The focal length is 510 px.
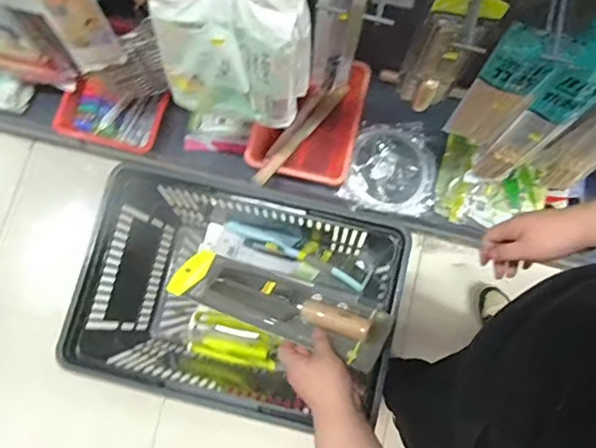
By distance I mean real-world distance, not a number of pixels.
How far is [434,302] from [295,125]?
62.5 cm

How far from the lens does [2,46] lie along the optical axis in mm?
1094

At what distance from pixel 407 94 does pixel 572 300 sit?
0.619 metres

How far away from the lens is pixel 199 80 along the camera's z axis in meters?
0.866

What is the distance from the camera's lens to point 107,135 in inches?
51.95

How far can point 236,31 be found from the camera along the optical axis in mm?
754

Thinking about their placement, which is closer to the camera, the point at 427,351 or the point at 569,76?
the point at 569,76

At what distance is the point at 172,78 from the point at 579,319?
757mm

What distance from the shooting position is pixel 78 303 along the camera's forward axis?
73.5cm

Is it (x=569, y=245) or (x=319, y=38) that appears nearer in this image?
(x=569, y=245)

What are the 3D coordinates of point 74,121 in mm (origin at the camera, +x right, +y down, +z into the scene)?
(-566, -260, 1283)

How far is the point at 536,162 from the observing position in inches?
42.77

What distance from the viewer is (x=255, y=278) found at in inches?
29.72

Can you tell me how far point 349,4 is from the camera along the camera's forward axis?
76.0 cm

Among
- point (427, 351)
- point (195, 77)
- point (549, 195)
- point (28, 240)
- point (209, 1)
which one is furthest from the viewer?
point (28, 240)

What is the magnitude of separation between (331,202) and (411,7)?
0.509m

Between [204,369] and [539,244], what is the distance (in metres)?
0.606

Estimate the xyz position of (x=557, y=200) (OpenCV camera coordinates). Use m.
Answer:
(0.640, -0.058, 1.254)

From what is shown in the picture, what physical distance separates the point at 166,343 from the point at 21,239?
0.950m

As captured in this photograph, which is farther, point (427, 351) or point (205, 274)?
point (427, 351)

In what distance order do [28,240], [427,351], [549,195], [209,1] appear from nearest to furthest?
[209,1] → [549,195] → [427,351] → [28,240]

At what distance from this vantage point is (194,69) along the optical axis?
0.837m

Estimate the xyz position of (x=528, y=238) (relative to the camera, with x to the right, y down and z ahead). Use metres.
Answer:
(0.265, 0.017, 0.587)
